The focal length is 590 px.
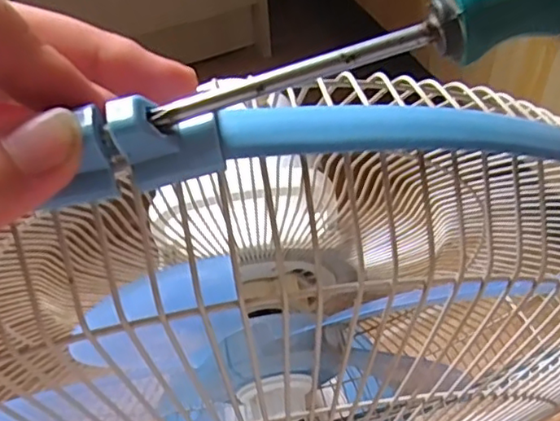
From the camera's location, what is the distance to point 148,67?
0.520 feet

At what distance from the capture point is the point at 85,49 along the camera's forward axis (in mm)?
157

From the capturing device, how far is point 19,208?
130mm

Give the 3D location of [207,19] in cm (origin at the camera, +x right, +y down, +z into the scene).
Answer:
(-11.8, -32.0, 103.8)

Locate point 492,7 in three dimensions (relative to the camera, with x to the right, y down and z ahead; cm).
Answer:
(4.8, -4.6, 13.3)

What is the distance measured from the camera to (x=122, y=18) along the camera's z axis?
965mm

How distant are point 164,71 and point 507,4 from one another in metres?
0.086

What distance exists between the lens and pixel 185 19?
1.026 m

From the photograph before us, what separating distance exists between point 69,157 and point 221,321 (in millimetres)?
191

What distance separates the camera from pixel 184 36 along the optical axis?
1.054 m

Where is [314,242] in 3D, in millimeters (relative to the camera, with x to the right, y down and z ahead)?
(20, 18, 336)

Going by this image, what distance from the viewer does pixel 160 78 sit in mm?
160

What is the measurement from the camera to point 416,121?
0.157 m

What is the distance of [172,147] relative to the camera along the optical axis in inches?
5.65
